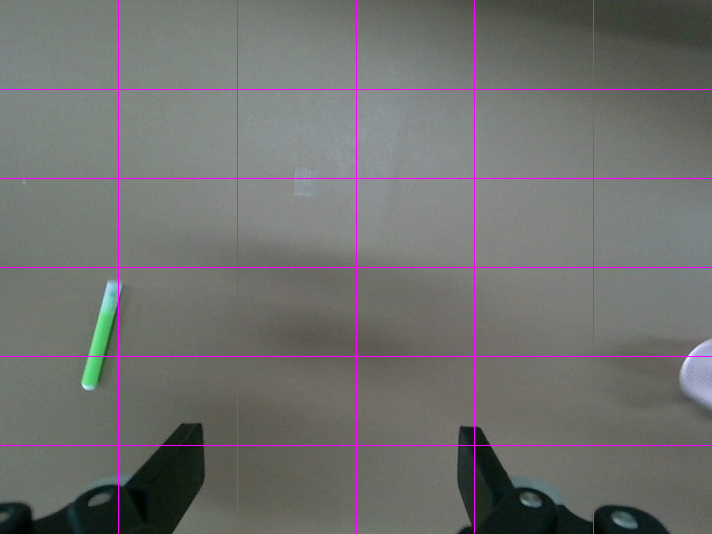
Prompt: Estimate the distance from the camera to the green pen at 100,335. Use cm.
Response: 49.4

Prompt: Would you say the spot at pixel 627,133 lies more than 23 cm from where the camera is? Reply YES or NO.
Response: YES

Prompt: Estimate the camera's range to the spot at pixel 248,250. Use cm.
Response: 48.5

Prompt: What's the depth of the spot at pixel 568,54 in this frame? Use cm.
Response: 45.6

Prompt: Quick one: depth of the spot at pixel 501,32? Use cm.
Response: 45.1

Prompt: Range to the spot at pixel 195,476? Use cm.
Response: 14.4

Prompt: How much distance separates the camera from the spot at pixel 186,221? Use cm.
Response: 47.8

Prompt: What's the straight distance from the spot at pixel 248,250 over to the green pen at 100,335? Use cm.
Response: 19.9

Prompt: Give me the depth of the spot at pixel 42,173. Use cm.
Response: 46.5

